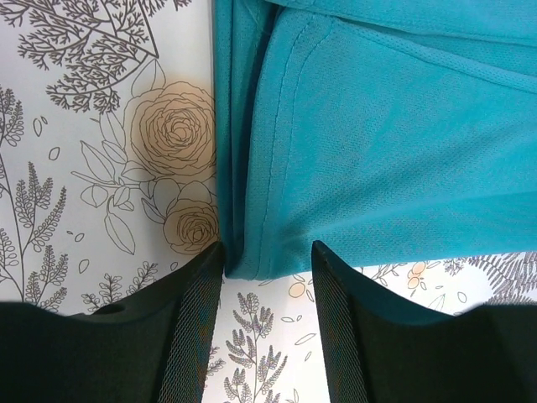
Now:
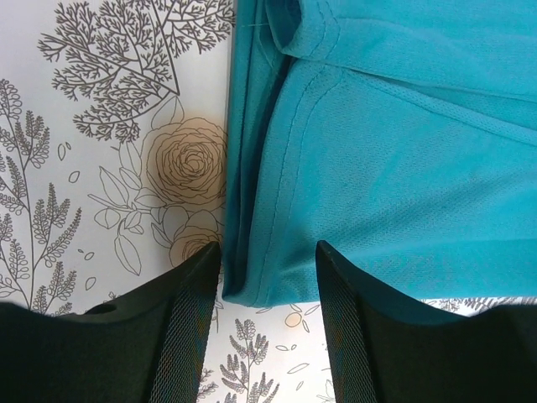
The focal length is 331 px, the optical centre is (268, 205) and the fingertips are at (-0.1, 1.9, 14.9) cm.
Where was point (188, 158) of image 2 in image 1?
[174, 126]
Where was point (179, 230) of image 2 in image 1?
[171, 204]
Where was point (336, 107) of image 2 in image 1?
[327, 62]
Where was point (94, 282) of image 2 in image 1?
[87, 264]
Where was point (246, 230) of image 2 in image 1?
[241, 199]
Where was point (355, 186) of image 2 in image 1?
[352, 148]
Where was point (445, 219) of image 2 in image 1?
[446, 176]
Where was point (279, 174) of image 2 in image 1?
[272, 137]
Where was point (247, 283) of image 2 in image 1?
[246, 254]
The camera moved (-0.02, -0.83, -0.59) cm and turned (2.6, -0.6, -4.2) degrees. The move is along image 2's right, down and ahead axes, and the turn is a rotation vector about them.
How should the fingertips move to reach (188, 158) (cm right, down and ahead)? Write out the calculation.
Match in image 1: (174, 126)
Lens distortion: small
Corrected for the turn = (174, 126) rotated by (-2.6, 0.6, 4.2) degrees = (184, 135)
Parallax in y = 135 − 158 = -23 px
Pixels from centre = 135 − 205 = -70 px
Depth = (focal length × move down − pixels from centre × move ahead) / parallax = (331 × (-0.83) − (-70) × (-0.59)) / (-23) = (-274.73 − 41.3) / (-23) = -316.03 / (-23) = 13.7 cm
Right of the camera = (x − centre x) × depth / focal length = (188 − 268) × 13.7 / 331 = -3.3 cm
Down from the camera = (y − centre y) × depth / focal length = (158 − 205) × 13.7 / 331 = -1.9 cm
Offset = (right, down, depth) − fingertips = (-3.3, -1.9, 13.7) − (-0.1, 1.9, 14.9) = (-3.2, -3.8, -1.2) cm
Between the fingers? no
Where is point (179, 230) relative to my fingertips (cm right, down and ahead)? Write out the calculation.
Match in image 1: (171, 204)
Lens distortion: small
Corrected for the turn = (171, 204) rotated by (-2.6, 0.6, 4.2) degrees = (174, 212)
Parallax in y = 212 − 230 = -18 px
Pixels from centre = 212 − 205 = 7 px
Depth = (focal length × move down − pixels from centre × move ahead) / parallax = (331 × (-0.83) − 7 × (-0.59)) / (-18) = (-274.73 − (-4.13)) / (-18) = -270.6 / (-18) = 15.0 cm
Right of the camera = (x − centre x) × depth / focal length = (179 − 268) × 15.0 / 331 = -4.0 cm
Down from the camera = (y − centre y) × depth / focal length = (230 − 205) × 15.0 / 331 = 1.1 cm
Offset = (right, down, depth) − fingertips = (-4.0, 1.1, 15.0) − (-0.1, 1.9, 14.9) = (-3.9, -0.8, 0.1) cm
Between the fingers? maybe
